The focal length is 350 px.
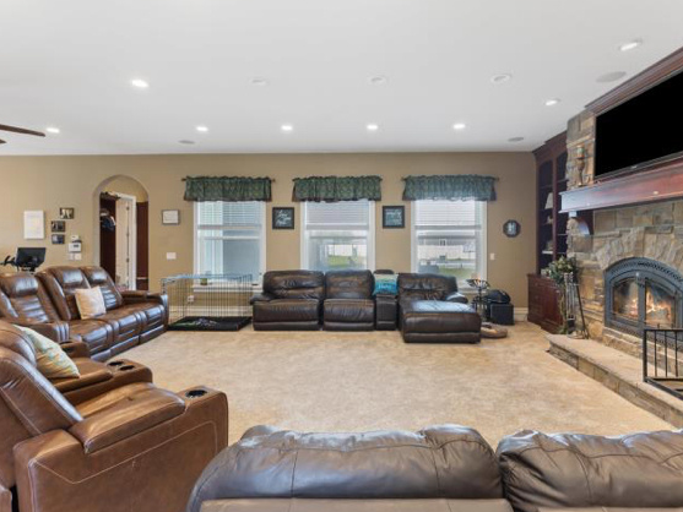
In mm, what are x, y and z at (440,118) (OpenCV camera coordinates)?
(1214, -1688, 4184)

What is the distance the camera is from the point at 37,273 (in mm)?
4020

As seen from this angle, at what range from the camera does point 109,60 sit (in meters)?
2.86

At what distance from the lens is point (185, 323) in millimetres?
5186

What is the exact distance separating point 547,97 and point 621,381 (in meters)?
2.80

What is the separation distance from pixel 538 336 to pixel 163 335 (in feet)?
16.7

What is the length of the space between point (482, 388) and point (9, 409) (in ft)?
9.89

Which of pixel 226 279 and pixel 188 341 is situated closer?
pixel 188 341

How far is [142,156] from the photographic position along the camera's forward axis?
19.8 ft

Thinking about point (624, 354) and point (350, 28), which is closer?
point (350, 28)

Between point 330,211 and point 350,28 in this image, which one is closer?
point 350,28

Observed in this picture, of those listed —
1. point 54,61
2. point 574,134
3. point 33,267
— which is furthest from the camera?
point 33,267

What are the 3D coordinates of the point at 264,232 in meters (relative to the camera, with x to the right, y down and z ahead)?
(-1.34, -0.42, 6.05)

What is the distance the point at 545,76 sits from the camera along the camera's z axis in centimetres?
310

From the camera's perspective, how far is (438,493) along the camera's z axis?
743mm

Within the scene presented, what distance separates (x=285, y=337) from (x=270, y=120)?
281cm

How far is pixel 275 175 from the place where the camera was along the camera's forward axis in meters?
5.96

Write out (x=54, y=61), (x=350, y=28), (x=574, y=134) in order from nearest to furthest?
(x=350, y=28)
(x=54, y=61)
(x=574, y=134)

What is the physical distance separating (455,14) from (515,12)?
387 millimetres

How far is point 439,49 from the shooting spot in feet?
8.71

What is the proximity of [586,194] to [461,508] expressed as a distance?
393cm

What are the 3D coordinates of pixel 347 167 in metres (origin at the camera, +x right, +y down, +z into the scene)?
(0.11, -1.51, 5.86)

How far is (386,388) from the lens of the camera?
301 cm
